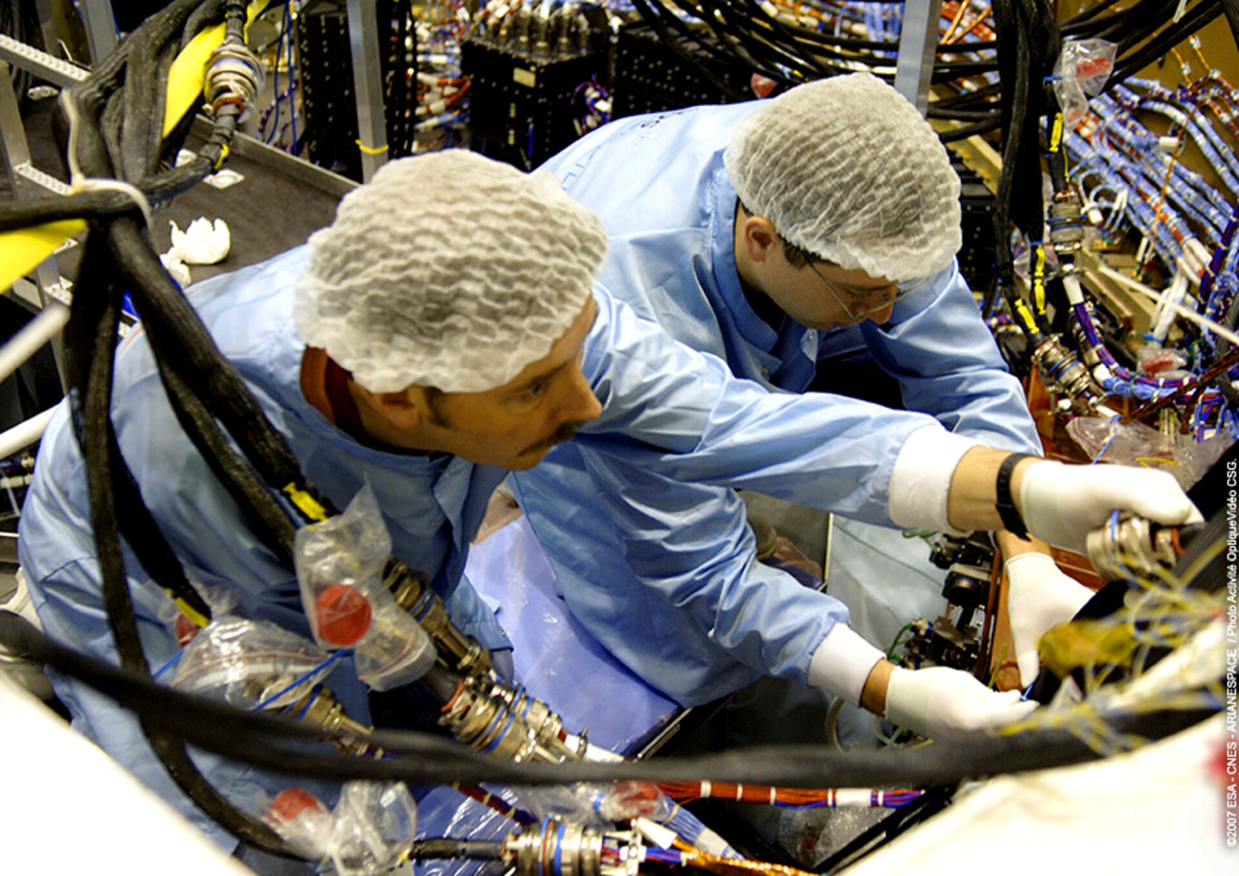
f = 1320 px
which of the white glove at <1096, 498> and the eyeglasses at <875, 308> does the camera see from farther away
The eyeglasses.
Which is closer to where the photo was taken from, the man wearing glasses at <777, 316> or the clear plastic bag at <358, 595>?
The clear plastic bag.
